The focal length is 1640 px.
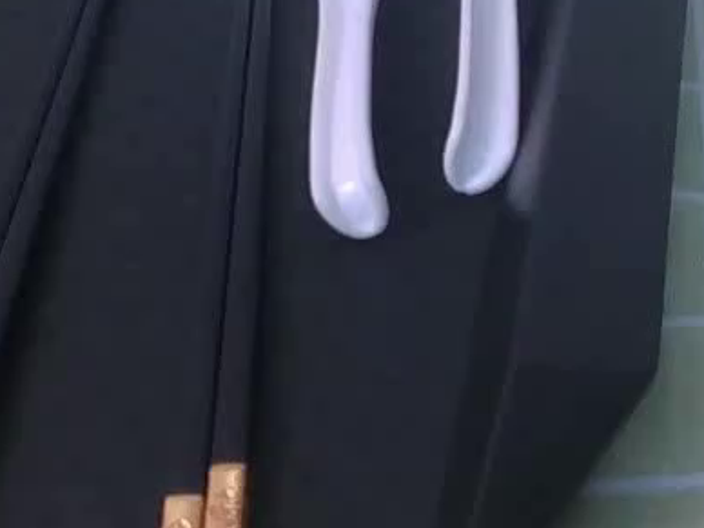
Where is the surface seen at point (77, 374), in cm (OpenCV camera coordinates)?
(-5.3, 2.1, 32.3)

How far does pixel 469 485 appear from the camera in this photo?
0.940 feet

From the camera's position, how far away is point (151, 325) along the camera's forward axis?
33.2 cm

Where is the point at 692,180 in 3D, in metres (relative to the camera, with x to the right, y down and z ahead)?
(0.073, -0.018, 0.348)

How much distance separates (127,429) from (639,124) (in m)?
0.115

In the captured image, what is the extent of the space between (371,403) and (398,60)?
0.110m

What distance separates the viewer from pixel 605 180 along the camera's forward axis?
31.0 cm

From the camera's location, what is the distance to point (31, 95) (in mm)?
396

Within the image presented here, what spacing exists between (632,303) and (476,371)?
0.036 meters

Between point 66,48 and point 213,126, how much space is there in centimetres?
5.2

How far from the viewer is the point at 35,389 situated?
1.057ft

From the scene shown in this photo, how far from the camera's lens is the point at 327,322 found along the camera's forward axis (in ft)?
1.076

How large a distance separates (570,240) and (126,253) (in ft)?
0.330

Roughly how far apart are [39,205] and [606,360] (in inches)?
5.62

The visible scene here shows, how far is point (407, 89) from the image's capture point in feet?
1.249

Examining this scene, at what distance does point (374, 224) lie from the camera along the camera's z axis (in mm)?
340

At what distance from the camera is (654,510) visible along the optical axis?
0.931ft

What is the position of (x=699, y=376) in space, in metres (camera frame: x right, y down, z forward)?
(0.065, 0.021, 0.306)
